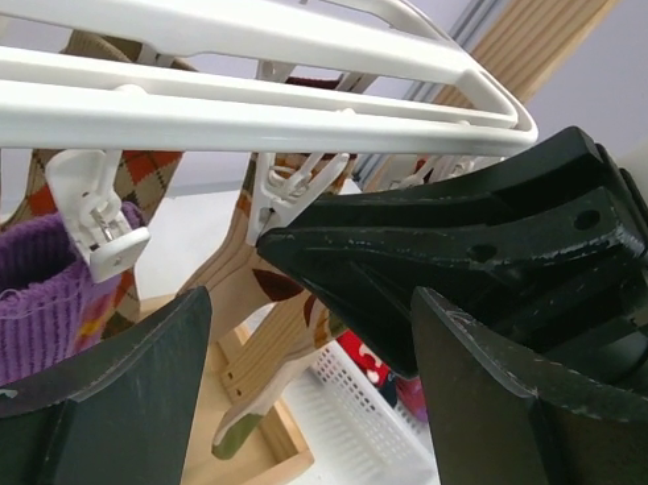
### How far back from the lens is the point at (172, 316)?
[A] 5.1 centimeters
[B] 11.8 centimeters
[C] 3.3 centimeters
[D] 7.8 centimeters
B

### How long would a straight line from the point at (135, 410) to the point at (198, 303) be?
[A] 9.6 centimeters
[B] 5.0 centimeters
B

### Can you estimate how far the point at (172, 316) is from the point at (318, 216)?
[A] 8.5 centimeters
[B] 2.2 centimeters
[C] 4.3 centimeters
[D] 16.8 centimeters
A

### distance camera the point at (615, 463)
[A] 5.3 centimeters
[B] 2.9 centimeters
A

